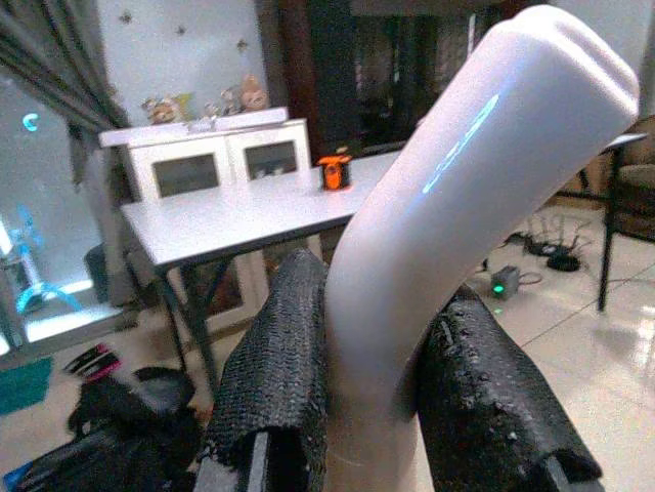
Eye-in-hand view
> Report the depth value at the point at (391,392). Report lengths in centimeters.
7.6 centimetres
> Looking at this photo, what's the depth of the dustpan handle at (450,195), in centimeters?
6.5 centimetres
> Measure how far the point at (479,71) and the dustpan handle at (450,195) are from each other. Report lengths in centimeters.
2.0 centimetres
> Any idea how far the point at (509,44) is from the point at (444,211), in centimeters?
2.7 centimetres
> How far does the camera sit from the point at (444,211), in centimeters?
6.5 centimetres
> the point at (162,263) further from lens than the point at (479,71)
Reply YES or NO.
YES
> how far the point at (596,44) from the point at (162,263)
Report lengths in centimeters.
70.6 centimetres
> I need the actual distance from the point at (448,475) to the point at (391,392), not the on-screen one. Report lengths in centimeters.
1.6 centimetres
